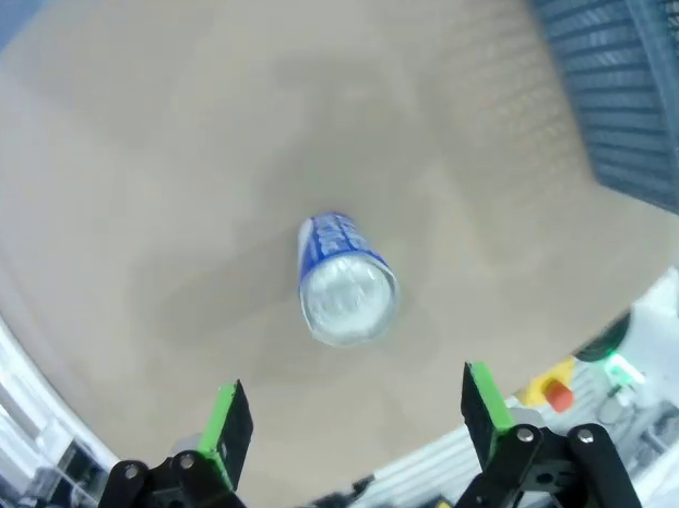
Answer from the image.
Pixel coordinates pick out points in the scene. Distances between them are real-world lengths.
How far off is the spot at pixel column 654, row 234 from the spot at pixel column 548, row 198? A rough figure will do.
Answer: approx 178 millimetres
Work out how far the spot at pixel column 83, row 490 is from the spot at pixel column 54, row 206. A rough figure will do.
Answer: I get 297 millimetres.
From the camera, how far is the spot at pixel column 544, row 397? A rough figure will do.
Answer: The camera is 502 millimetres from the spot at pixel column 544, row 397.
Tell me how far into the scene the spot at pixel column 548, row 198 sits, measured from the camera. A rough figure will do.
Answer: Estimated at 335 millimetres.
how far away is the spot at pixel column 83, row 490 from the camera in this shot
A rough figure will do.
Answer: Depth: 306 millimetres.
closer one? the spot at pixel column 54, row 206 / the spot at pixel column 654, row 234
Answer: The spot at pixel column 54, row 206 is closer.
In this picture, how far from the camera is the spot at pixel column 507, row 468? A rough figure will do.
Answer: I'd estimate 81 millimetres.
